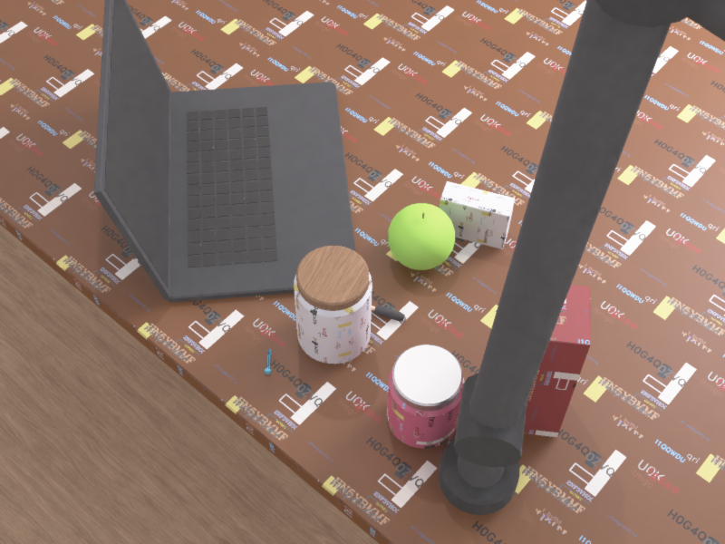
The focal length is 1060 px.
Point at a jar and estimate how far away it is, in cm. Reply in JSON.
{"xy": [424, 396], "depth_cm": 111.2}
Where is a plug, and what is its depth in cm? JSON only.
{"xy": [388, 313], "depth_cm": 127.9}
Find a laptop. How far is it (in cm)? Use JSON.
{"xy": [216, 173], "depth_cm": 139.9}
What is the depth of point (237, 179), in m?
1.393
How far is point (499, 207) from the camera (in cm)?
130.1
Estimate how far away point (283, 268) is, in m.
1.313
